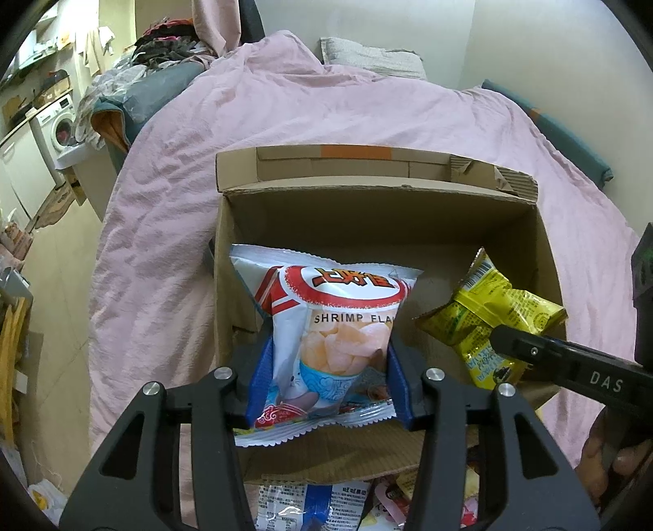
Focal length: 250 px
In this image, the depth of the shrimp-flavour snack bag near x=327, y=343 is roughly nine centimetres.
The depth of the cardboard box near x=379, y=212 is nineteen centimetres.
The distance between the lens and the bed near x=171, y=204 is thirty centimetres.
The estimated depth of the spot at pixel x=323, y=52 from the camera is one hundred four centimetres.
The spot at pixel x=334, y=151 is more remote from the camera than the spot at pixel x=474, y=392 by twenty-four centimetres.
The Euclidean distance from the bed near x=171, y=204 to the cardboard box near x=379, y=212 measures twenty-nine centimetres.
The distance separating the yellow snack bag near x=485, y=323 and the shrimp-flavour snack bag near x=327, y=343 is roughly thirteen centimetres.
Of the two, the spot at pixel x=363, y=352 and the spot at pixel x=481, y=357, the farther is the spot at pixel x=481, y=357.
